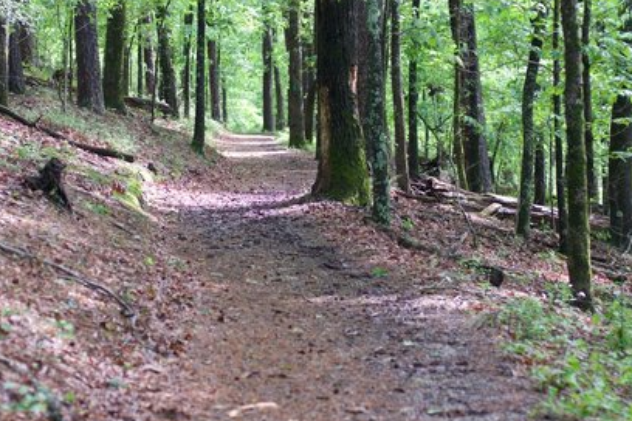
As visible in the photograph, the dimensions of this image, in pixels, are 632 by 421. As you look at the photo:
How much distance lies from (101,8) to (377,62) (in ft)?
36.8

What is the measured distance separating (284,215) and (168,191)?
393 cm

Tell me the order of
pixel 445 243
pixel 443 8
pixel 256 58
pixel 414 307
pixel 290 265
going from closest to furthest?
1. pixel 414 307
2. pixel 290 265
3. pixel 445 243
4. pixel 443 8
5. pixel 256 58

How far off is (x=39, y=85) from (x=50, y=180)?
38.7 ft

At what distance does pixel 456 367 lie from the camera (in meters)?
8.10

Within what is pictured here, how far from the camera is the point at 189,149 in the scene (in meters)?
24.1

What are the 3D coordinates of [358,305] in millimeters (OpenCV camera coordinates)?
(485, 1098, 10210)

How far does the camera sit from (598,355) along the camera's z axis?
8995mm

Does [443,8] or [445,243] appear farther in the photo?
[443,8]

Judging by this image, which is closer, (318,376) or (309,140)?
(318,376)

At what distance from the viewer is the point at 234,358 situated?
8.32 metres

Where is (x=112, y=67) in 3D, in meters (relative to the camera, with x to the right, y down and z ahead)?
(-5.72, -4.02, 23.91)

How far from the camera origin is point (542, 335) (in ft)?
30.3

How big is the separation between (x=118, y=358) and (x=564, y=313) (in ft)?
17.9

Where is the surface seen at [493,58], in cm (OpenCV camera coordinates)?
(487, -421, 2401)

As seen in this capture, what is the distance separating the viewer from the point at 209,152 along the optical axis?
25.1 metres

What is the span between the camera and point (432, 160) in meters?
24.0

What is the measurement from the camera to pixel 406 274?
11.5 meters

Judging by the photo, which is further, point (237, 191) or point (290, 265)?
point (237, 191)

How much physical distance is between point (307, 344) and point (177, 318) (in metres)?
1.51

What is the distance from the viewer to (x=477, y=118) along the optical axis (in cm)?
2143

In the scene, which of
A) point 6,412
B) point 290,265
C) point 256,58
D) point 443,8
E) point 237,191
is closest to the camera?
point 6,412

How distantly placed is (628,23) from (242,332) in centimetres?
1101
